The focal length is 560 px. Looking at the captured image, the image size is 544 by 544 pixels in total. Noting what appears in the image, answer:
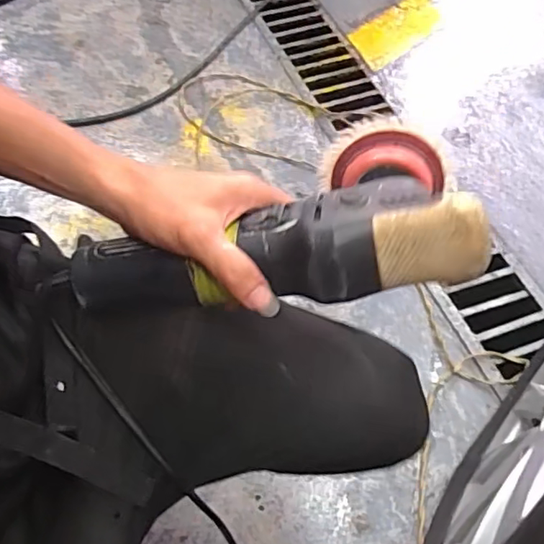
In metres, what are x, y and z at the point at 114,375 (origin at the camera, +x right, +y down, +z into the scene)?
(-0.139, 0.092, 0.495)

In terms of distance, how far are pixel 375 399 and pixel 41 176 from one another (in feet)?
1.045

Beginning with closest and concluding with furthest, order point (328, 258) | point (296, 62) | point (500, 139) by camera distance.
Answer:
point (328, 258) → point (500, 139) → point (296, 62)

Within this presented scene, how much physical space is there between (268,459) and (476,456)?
40.1cm

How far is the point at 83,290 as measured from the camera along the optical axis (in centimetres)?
42.0

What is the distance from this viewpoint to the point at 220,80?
4.229 ft

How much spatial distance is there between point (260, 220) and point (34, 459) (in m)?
0.277

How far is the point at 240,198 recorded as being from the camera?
0.395 metres

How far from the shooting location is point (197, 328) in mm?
493

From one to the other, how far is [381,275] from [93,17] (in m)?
1.289

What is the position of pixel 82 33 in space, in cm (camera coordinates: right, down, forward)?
(-45.2, -56.9, 134.3)

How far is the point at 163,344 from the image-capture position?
49.0 centimetres

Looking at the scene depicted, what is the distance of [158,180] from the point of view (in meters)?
0.391

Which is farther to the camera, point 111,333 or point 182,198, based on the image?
point 111,333

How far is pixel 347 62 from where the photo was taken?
136.9cm

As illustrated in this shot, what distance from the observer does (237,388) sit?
483 mm

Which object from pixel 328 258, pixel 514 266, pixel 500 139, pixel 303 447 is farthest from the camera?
pixel 500 139

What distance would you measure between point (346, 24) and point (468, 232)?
1281 mm

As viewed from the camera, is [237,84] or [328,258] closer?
[328,258]

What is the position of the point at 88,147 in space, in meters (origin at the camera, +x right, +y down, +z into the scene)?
(-0.129, -0.087, 0.396)

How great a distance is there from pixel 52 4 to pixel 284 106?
2.156ft

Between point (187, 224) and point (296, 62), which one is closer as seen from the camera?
point (187, 224)

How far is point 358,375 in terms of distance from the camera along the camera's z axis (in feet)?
1.582
